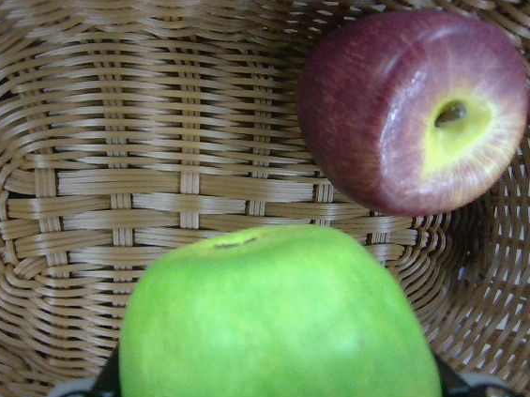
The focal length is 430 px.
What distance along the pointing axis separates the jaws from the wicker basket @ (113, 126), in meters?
0.040 m
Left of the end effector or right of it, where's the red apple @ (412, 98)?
right
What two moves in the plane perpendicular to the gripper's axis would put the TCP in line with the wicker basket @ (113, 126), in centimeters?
left by 6.4 cm, then up by 7.9 cm
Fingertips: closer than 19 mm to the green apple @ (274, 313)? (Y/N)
N
